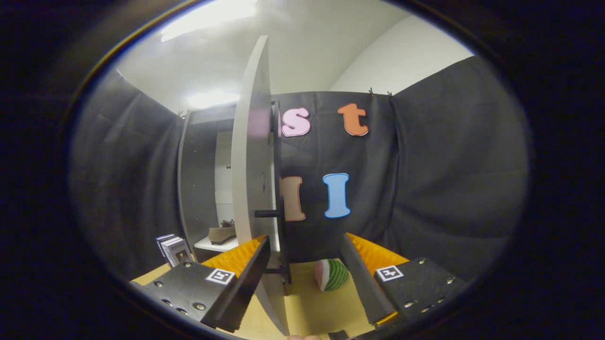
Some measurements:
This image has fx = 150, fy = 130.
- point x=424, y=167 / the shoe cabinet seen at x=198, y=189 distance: 1141 millimeters.
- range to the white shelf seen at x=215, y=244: 462 millimeters.
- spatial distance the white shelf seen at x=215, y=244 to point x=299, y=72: 2593 millimeters.
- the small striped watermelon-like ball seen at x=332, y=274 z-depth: 582 millimeters.
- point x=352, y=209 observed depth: 968 millimeters.
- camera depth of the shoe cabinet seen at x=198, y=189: 554 millimeters.
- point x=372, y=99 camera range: 955 millimeters.
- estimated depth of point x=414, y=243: 660 millimeters.
